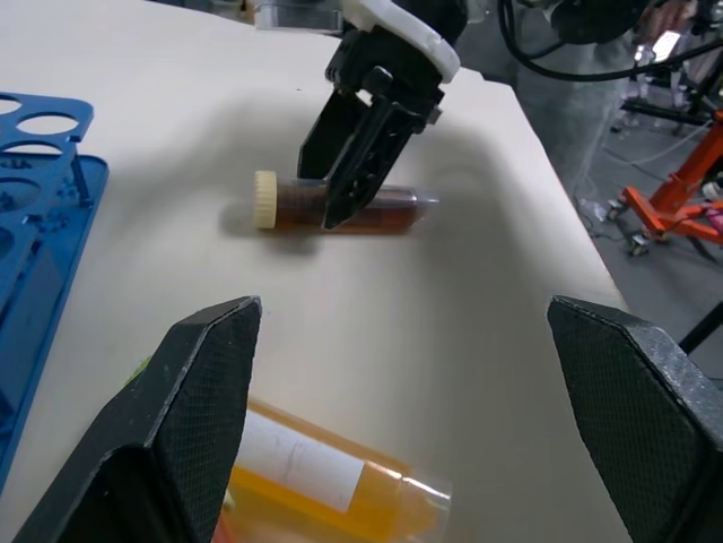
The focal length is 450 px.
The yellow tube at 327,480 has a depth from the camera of 143 millimeters.
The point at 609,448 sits 76 millimeters from the camera.
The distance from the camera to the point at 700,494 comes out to 57 millimeters.
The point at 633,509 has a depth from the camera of 70 millimeters.
